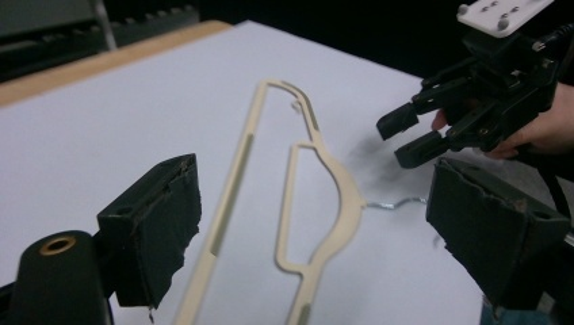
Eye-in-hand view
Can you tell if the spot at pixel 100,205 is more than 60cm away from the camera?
no
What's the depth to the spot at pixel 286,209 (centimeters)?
26.5cm or so.
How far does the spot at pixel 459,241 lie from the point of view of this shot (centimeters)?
I'd say 8.5cm.
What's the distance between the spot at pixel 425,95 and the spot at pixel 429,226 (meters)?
Around 0.125m.
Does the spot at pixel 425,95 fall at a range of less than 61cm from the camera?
yes
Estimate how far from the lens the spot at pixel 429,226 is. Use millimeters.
Somewhere near 267mm.
